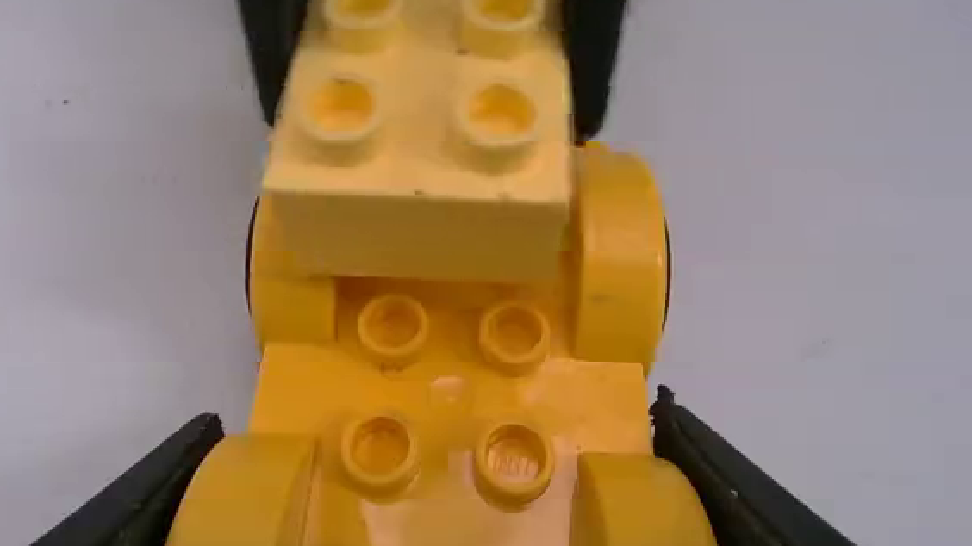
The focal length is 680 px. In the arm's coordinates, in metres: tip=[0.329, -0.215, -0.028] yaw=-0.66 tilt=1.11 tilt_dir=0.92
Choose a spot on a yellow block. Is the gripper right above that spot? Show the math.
Yellow block: pixel (417, 162)
Going straight down, the gripper lands at: (438, 446)
Gap right in the picture ≈ -0.001 m
Gap up in the picture ≈ 0.017 m
Picture right, in the arm's axes = (cos(yaw), sin(yaw)) = (cos(-0.66), sin(-0.66)) = (0.790, -0.613)
Picture up, in the arm's axes = (-sin(yaw), cos(yaw)) = (0.613, 0.790)
Move = gap right × picture right + gap up × picture up = -0.001 × (0.790, -0.613) + 0.017 × (0.613, 0.790) = (0.010, 0.014) m
New position = tip + move = (0.329, -0.215) + (0.010, 0.014) = (0.339, -0.201) m
Distance to move = √(0.010² + 0.014²) = 0.017 m
Lined up (within 0.02 m)? 0.017 < 0.02, so yes
